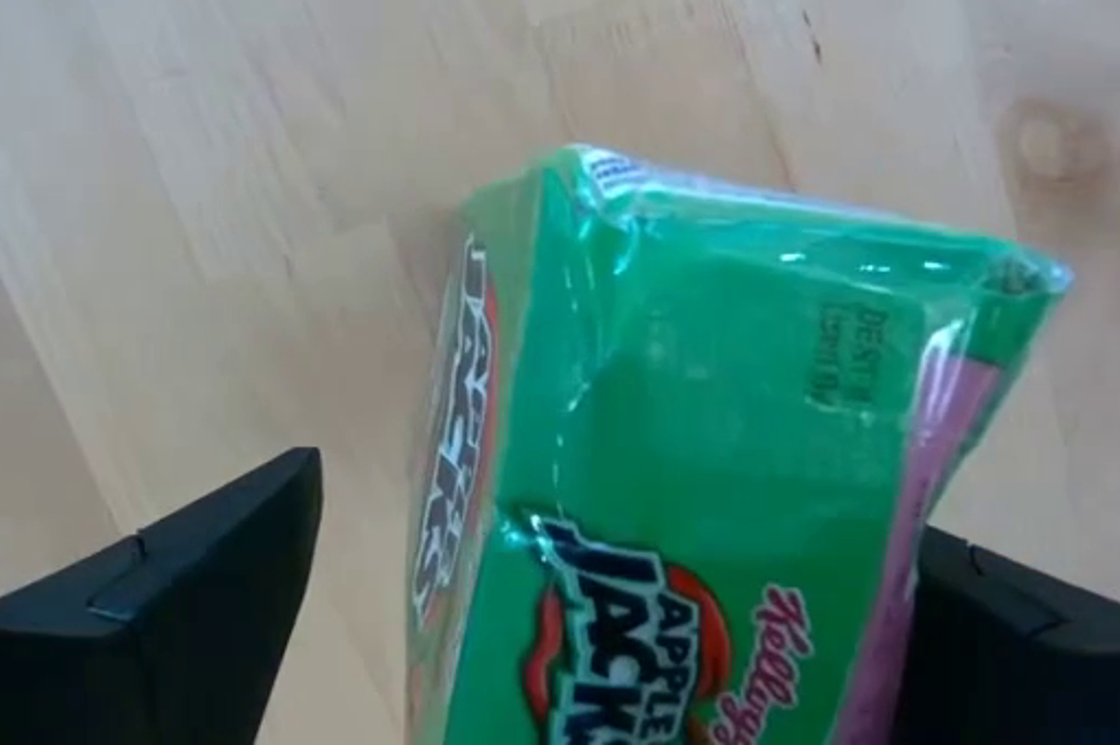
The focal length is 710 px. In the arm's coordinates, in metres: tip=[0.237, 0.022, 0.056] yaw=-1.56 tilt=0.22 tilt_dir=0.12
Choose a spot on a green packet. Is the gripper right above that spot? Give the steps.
Green packet: pixel (737, 351)
Where the gripper would land: (523, 480)
Error right in the image ≈ 0.013 m
Error up in the image ≈ 0.026 m
Image right, in the arm's axes = (cos(yaw), sin(yaw)) = (cos(-1.56), sin(-1.56)) = (0.011, -1.000)
Image up, in the arm's axes = (-sin(yaw), cos(yaw)) = (1.000, 0.011)
Move = error right × image right + error up × image up = 0.013 × (0.011, -1.000) + 0.026 × (1.000, 0.011) = (0.026, -0.013) m
Target = tip + move = (0.237, 0.022) + (0.026, -0.013) = (0.263, 0.009) m
Length of the move = √(0.026² + (-0.013)²) = 0.029 m
Lined up (within 0.02 m)? 0.029 ≥ 0.02, so no
